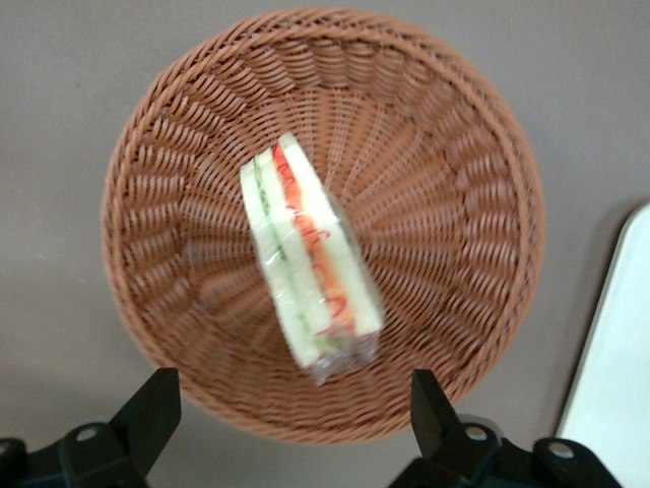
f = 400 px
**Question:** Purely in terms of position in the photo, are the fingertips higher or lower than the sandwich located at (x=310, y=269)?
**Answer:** lower

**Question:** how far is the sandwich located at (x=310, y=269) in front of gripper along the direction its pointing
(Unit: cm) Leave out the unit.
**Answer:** 5.7

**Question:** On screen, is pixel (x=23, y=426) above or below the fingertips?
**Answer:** below

